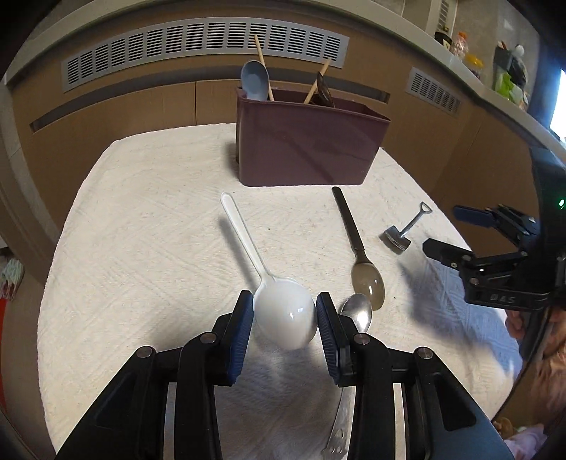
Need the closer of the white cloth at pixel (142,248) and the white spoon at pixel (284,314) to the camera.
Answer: the white spoon
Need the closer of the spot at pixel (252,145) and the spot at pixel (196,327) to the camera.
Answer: the spot at pixel (196,327)
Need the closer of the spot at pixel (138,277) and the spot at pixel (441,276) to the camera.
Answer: the spot at pixel (138,277)
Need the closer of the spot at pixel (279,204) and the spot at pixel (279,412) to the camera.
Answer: the spot at pixel (279,412)
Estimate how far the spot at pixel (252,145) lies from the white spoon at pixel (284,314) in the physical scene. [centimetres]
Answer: approx. 17.2 centimetres
